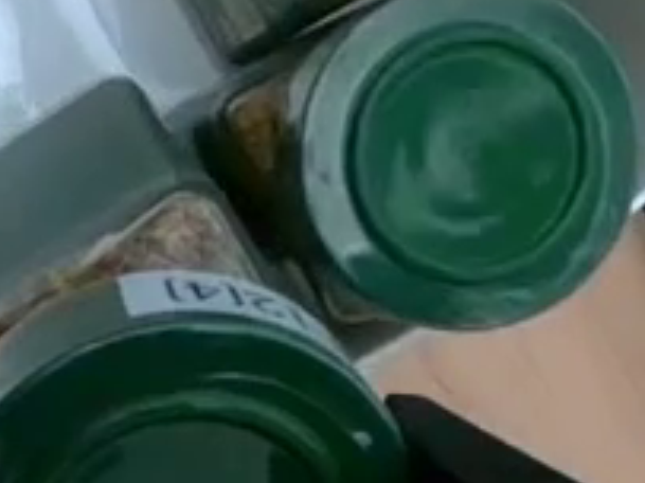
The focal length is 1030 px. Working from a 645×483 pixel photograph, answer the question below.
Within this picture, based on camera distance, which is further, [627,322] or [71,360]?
[627,322]

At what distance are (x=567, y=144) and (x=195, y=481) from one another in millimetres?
74

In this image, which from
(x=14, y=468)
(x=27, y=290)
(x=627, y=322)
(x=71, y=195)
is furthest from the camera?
(x=627, y=322)

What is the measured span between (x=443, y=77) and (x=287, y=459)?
2.46 inches

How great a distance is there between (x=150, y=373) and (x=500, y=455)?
1.20 inches

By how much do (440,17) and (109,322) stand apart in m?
0.068

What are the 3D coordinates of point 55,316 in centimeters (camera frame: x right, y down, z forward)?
(-2.5, 0.7, 9.3)

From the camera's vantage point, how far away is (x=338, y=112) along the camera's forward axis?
0.439 ft

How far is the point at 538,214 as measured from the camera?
0.462 feet

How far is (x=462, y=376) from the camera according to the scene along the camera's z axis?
26.1 centimetres

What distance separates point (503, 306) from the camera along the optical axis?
0.141 meters

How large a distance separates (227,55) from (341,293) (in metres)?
0.093

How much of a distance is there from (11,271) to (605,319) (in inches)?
7.21

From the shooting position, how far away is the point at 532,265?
141 millimetres

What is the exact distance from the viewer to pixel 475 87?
138mm

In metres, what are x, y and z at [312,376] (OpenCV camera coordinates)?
(-0.001, 0.012, 0.091)

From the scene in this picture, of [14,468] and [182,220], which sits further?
[182,220]

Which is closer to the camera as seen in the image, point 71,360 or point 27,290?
point 71,360

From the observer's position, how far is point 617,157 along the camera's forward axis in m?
0.144

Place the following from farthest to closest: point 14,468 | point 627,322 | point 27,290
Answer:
point 627,322, point 27,290, point 14,468

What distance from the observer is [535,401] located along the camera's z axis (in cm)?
26.7

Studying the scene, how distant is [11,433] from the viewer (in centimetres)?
8.4

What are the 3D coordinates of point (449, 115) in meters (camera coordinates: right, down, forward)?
(0.015, -0.016, 0.137)
